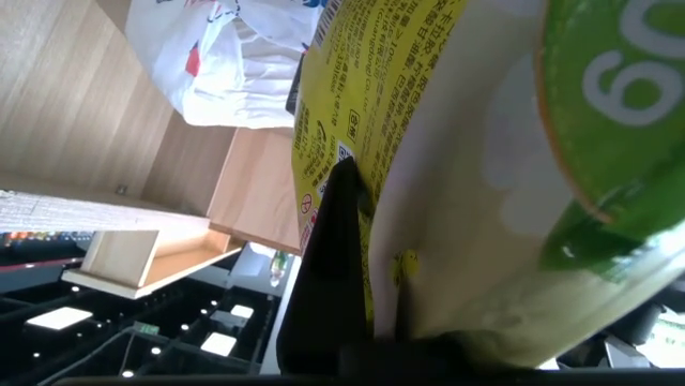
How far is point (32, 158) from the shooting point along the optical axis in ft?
1.342

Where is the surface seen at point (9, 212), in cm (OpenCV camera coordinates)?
(-21.4, 1.3, 22.1)

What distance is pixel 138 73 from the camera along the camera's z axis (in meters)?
0.540

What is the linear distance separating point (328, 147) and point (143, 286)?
0.756m

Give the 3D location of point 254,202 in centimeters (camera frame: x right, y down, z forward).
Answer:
(-19.7, 2.2, 77.7)

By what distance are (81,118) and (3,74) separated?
129 mm

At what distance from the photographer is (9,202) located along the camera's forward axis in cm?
21.9

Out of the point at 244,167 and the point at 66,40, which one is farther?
the point at 244,167

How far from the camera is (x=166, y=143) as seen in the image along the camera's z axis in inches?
28.71

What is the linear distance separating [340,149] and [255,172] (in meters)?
0.677

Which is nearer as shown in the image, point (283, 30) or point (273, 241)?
point (283, 30)

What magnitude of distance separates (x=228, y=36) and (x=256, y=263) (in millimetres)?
1937

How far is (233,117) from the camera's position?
40.8 centimetres

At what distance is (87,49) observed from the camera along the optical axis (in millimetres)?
425

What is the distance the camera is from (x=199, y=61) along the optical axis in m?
0.281

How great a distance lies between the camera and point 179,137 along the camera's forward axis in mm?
735

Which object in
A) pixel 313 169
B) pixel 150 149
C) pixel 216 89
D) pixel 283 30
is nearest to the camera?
pixel 313 169

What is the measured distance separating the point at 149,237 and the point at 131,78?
13.60 inches

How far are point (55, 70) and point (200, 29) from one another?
0.823 ft

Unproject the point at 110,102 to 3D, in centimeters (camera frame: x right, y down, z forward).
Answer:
(-34.4, -13.3, 51.2)

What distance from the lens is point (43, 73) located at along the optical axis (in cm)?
38.1

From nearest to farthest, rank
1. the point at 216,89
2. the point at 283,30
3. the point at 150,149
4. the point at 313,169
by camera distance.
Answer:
the point at 313,169, the point at 283,30, the point at 216,89, the point at 150,149

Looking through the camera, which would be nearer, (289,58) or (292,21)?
(292,21)
